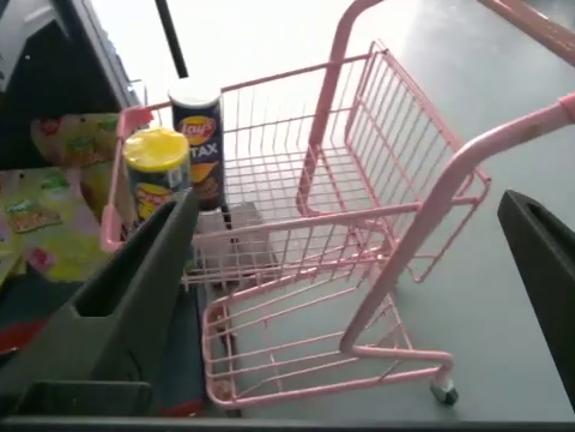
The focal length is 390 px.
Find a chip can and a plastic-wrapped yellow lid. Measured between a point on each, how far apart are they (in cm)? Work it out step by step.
Chip can: pixel (193, 95), depth ≈ 52.2 cm
Plastic-wrapped yellow lid: pixel (156, 150), depth ≈ 42.0 cm
Difference across the image ≈ 9.1 cm
Depth difference = 52.2 − 42.0 = 10.2 cm
Distance = √(difference across the image² + depth difference²) = √(9.1² + 10.2²) = 13.7 cm
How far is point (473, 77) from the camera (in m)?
2.216
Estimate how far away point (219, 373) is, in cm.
102.1
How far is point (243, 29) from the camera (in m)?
2.575
